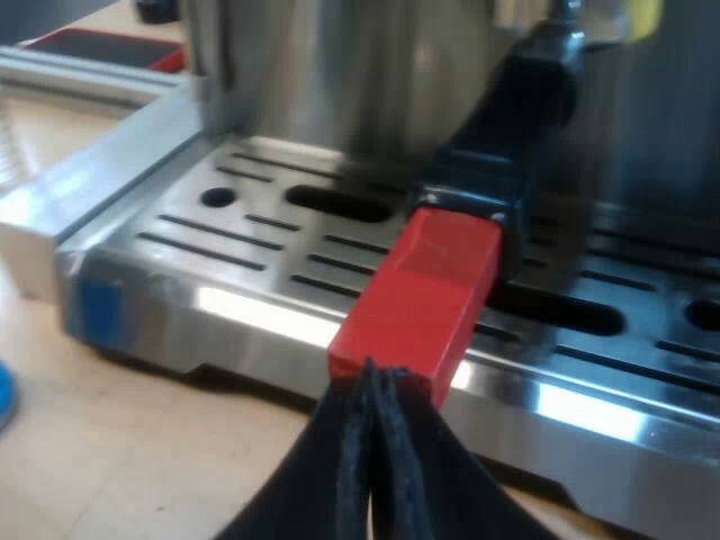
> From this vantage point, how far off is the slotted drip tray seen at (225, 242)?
12.3 inches.
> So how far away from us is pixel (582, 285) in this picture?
11.1 inches.
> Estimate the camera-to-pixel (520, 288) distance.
11.1 inches.
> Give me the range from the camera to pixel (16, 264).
13.8 inches.
